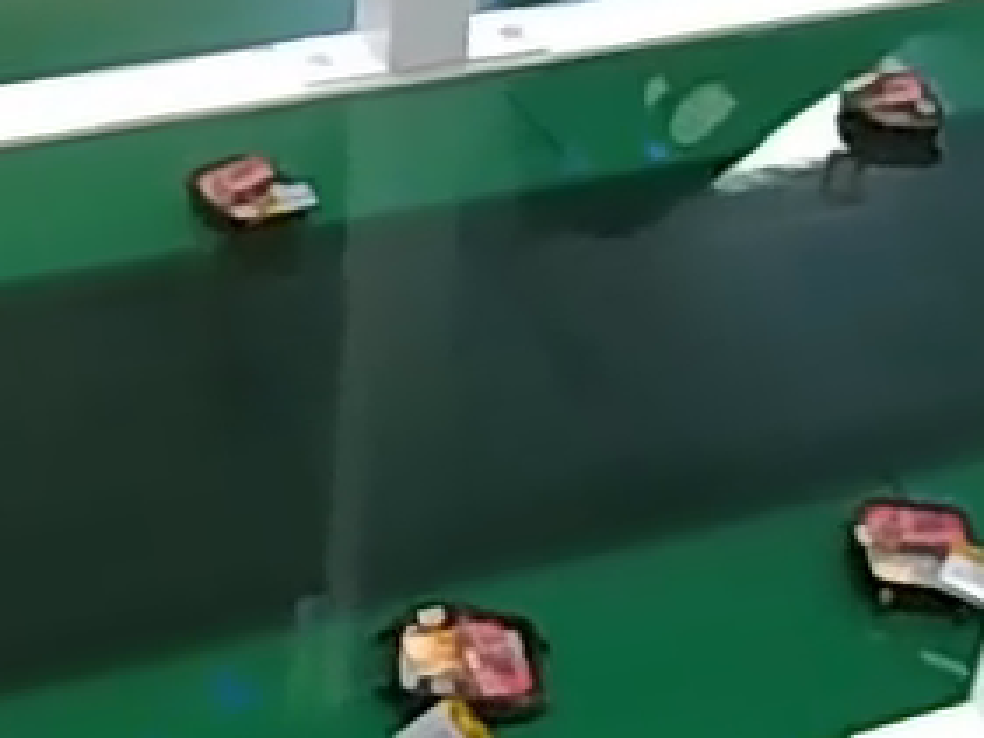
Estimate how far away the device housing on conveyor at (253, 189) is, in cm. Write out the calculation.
Edge pixels: (191, 207), (311, 183)
Physical size ≈ 4.8 cm
Apparent size = √((311 − 191)² + (207 − 183)²) = 122 px
Focal length ≈ 2090 px
Distance = focal length × physical size ÷ apparent size = 2090 × 4.8 ÷ 122 = 82.2 cm
